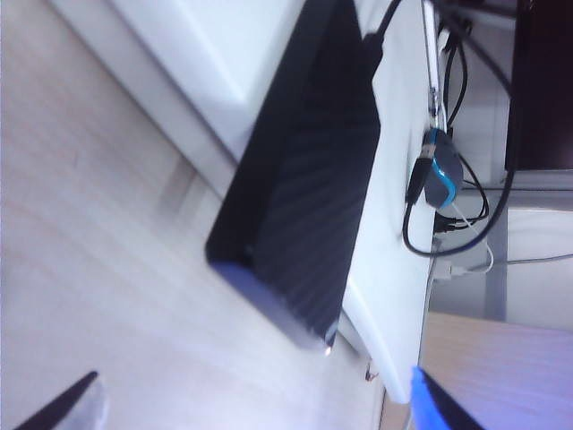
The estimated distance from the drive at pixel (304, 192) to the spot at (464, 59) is 56.1 cm.
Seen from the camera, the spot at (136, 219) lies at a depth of 15.3 cm.
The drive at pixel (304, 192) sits 12.3 cm from the camera.
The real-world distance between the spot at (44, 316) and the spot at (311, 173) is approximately 9.2 cm.
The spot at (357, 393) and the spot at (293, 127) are 42.4 cm apart.
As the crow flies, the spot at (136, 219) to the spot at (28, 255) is 4.1 cm.
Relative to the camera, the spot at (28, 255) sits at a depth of 11.7 cm.
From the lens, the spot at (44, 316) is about 12.3 cm away.
